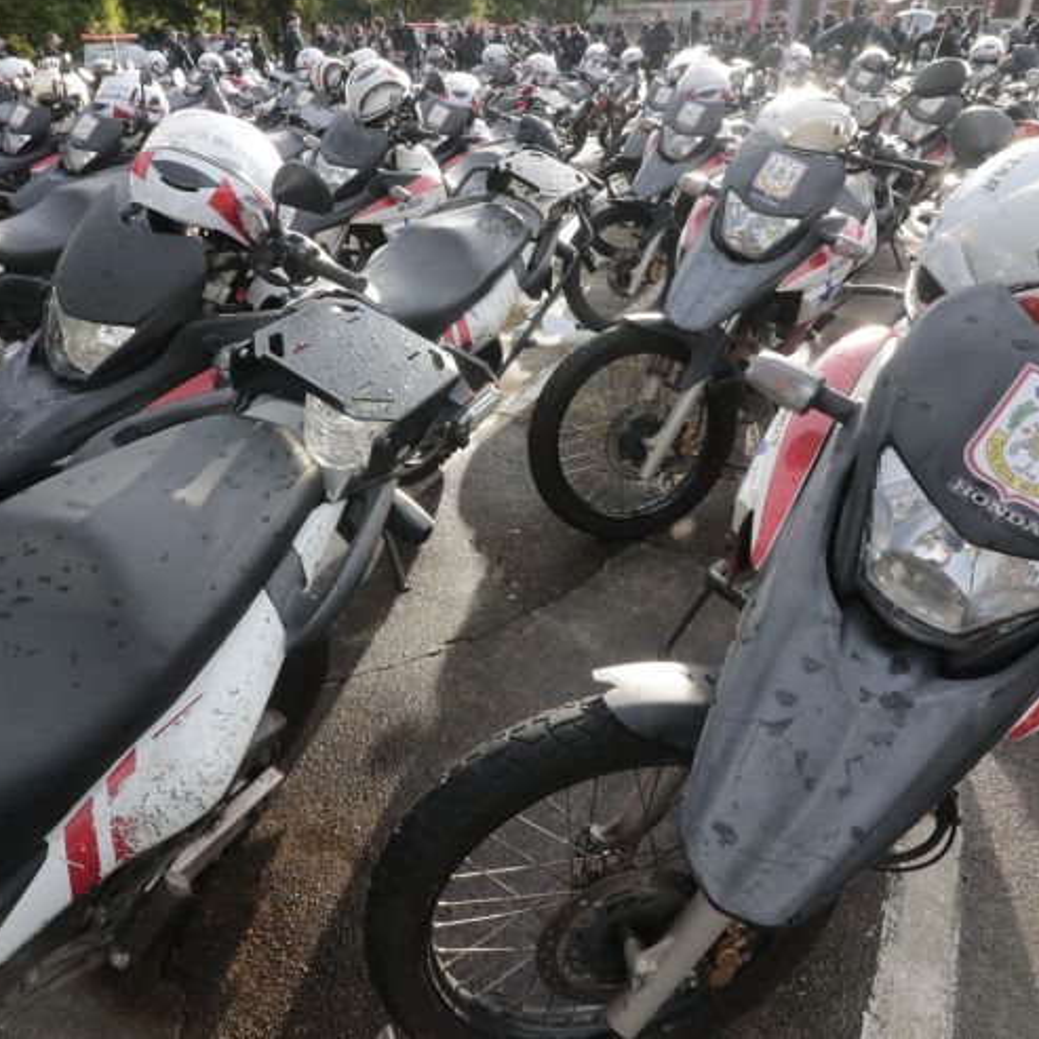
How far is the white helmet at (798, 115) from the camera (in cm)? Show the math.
Endpoints: (764, 105), (853, 138)
Real size ≈ 33.3 cm
Apparent size = √((853 - 764)² + (138 - 105)²) = 95 px
Focal length ≈ 840 px
Depth = focal length · real size / apparent size = 840 · 33.3 / 95 = 294.4 cm
